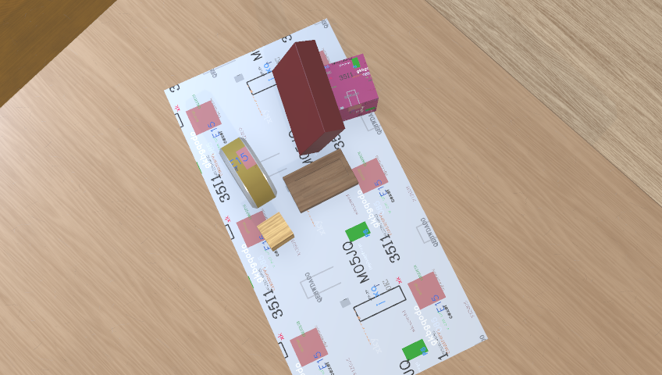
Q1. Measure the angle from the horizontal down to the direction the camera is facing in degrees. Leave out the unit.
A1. 78

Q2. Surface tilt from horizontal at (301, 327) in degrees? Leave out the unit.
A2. 0

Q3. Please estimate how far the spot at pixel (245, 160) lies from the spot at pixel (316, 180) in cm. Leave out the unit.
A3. 11.2

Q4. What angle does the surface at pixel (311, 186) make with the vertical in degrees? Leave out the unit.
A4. 90

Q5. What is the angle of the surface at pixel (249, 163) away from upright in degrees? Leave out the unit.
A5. 88

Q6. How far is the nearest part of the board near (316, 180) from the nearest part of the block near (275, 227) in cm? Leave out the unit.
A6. 2.3

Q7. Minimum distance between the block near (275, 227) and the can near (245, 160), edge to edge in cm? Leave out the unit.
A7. 1.7

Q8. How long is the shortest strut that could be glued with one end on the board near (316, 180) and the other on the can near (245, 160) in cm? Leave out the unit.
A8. 1.7

